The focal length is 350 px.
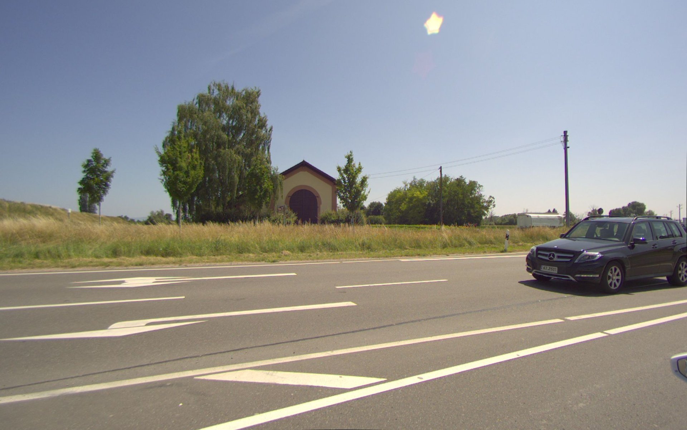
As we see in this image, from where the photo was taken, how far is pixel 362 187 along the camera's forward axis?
21361 mm

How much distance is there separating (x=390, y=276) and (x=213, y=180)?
29274 millimetres

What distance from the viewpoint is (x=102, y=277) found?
26.2 feet

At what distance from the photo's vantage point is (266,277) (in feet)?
27.4

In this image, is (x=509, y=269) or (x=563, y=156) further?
(x=563, y=156)

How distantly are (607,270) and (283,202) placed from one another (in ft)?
129

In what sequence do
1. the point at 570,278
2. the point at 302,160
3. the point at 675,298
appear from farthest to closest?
the point at 302,160, the point at 570,278, the point at 675,298

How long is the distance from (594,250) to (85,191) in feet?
91.7

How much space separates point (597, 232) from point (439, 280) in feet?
17.0

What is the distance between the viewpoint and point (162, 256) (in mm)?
12598

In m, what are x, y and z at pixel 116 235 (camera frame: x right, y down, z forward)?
(-8.55, 0.66, 13.15)

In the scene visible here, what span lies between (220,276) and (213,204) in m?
34.2

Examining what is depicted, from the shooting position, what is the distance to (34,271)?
8647 mm

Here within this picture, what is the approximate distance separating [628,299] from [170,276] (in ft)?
31.4

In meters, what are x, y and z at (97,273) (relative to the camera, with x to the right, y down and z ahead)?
(-5.98, 1.30, 8.46)

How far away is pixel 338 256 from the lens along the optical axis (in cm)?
1296

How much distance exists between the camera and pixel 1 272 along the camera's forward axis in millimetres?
8295

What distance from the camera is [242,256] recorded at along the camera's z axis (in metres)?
12.6

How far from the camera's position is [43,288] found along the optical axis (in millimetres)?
6816

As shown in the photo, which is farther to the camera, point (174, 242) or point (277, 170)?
point (277, 170)

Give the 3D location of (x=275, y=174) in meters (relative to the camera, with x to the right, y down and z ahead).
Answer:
(-7.37, -4.32, 36.71)

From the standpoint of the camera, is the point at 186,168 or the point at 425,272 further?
the point at 186,168

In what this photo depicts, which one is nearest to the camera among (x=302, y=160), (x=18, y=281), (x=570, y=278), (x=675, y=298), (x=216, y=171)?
(x=675, y=298)
